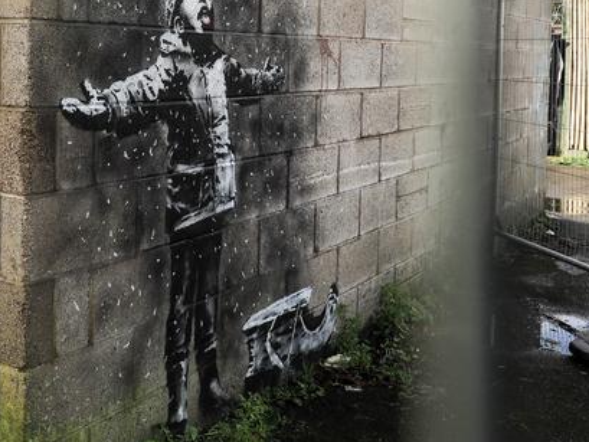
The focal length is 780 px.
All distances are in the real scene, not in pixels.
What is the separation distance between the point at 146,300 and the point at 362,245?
6.28ft

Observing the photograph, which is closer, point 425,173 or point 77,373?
point 77,373

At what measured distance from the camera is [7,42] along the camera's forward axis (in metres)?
2.37

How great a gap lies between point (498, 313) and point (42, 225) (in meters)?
3.49

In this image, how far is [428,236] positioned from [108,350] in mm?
3168

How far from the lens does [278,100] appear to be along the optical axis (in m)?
3.69

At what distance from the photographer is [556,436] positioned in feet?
12.4

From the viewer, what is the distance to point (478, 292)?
3.93ft

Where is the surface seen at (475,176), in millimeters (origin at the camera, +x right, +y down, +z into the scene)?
(235, -65, 1119)

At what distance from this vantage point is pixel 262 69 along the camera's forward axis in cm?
353

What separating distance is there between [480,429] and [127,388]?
203cm

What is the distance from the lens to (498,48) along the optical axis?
6216mm

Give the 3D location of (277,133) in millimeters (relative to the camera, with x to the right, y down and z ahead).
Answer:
(-86, -414, 3703)

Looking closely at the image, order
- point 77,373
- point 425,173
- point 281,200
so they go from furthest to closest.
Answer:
point 425,173 > point 281,200 > point 77,373

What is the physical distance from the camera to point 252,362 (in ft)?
12.1

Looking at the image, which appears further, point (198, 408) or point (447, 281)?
point (447, 281)

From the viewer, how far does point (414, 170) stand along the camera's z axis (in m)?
5.28

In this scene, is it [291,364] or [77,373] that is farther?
[291,364]

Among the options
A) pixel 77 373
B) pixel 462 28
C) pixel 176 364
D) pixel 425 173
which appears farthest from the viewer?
pixel 425 173

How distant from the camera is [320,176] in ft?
13.5

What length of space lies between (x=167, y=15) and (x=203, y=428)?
67.4 inches

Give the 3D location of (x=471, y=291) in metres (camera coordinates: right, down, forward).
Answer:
(0.22, 0.09, 1.12)

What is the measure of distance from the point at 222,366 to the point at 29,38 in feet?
5.69
